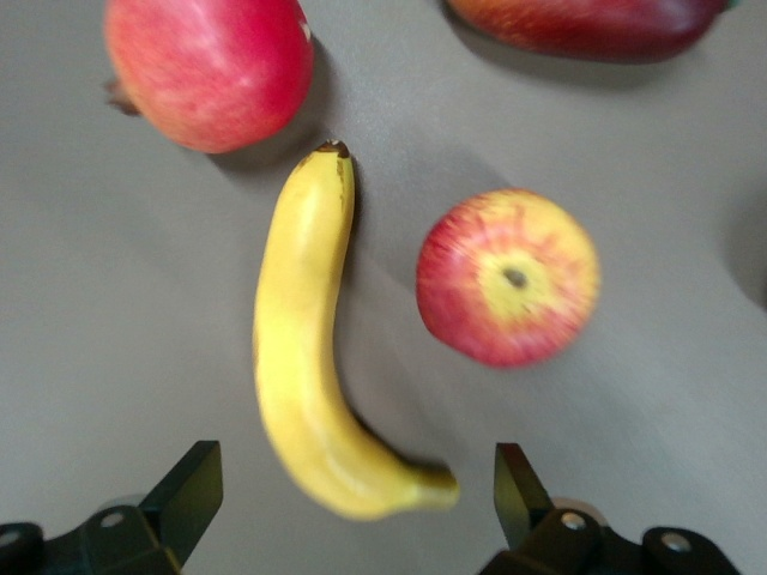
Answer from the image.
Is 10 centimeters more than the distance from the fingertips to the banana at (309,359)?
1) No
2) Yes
2
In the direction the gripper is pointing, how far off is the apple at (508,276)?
0.017 meters
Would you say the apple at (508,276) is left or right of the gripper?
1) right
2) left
1
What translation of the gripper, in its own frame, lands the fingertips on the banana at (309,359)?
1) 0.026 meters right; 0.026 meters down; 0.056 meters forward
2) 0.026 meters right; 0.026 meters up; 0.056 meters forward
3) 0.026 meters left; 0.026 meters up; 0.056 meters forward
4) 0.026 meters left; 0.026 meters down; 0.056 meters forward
3
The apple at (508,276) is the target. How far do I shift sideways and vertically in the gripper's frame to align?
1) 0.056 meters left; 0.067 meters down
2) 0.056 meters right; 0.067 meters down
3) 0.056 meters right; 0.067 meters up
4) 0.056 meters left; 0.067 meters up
3
